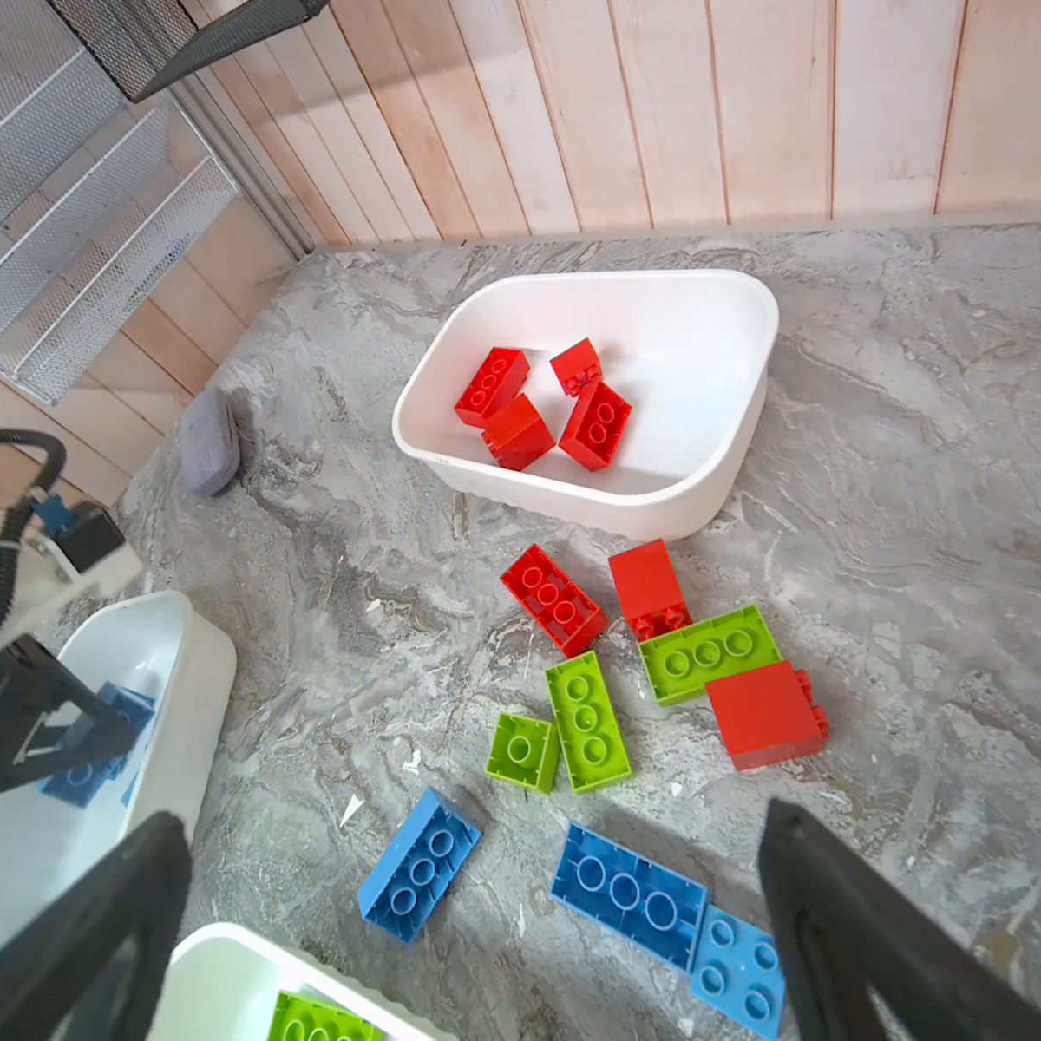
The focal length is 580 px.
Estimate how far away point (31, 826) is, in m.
0.445
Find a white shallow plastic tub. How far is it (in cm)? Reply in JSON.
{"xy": [681, 330], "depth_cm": 39.8}
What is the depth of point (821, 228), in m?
0.421
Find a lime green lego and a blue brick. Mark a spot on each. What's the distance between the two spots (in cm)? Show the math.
Lime green lego: pixel (727, 644), depth ≈ 29.7 cm
Blue brick: pixel (409, 880), depth ≈ 30.2 cm
Offset in the image plane ≈ 19.9 cm
Depth offset = 30.2 - 29.7 = 0.5 cm
Distance = √(offset in the image plane² + depth offset²) = √(19.9² + 0.5²) = 19.9 cm
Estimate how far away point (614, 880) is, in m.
0.261
